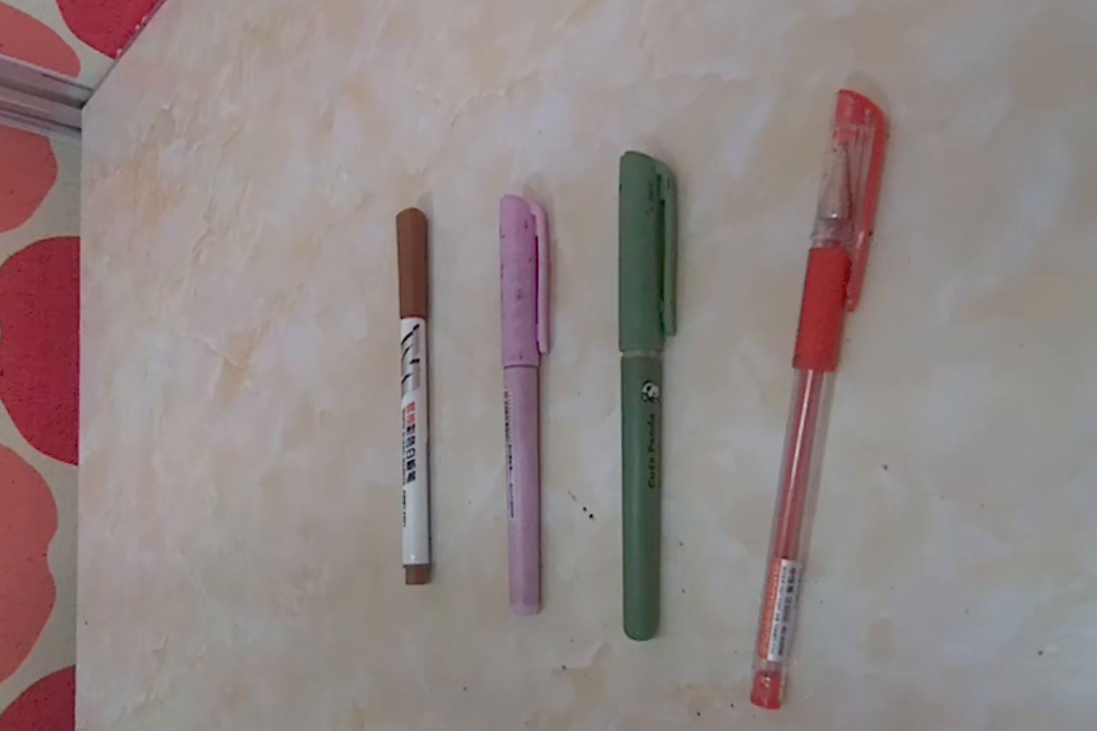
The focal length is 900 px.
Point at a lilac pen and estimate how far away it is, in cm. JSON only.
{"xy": [525, 225], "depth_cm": 31.7}
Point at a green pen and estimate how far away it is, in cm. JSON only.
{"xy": [650, 236], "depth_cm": 27.4}
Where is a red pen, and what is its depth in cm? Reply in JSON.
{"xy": [848, 197], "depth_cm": 22.9}
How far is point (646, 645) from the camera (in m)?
0.28
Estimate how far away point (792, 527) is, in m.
0.24
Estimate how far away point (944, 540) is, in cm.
21.4
